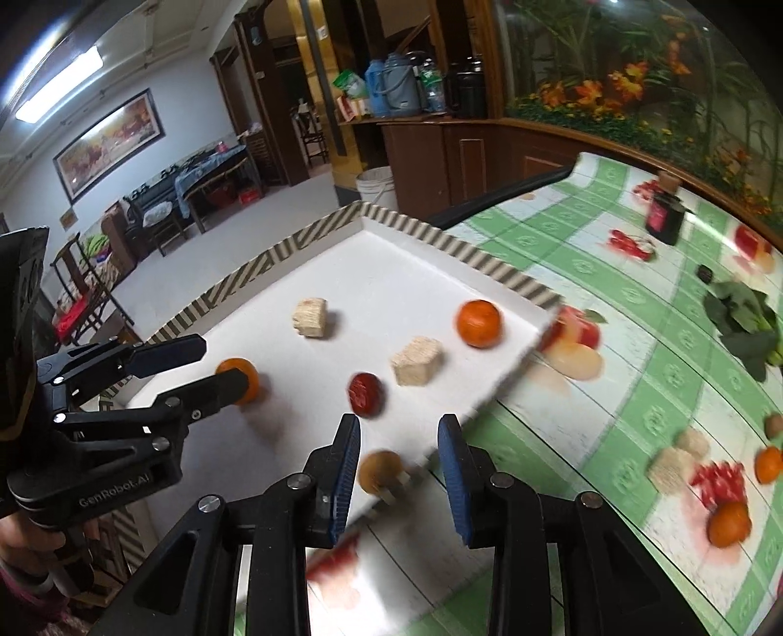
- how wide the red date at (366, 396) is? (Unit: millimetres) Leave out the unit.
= 21
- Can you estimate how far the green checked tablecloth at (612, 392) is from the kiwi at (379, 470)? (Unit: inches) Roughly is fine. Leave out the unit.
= 6
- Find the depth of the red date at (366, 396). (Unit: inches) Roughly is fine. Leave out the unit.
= 7
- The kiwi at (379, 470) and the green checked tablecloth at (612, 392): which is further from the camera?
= green checked tablecloth
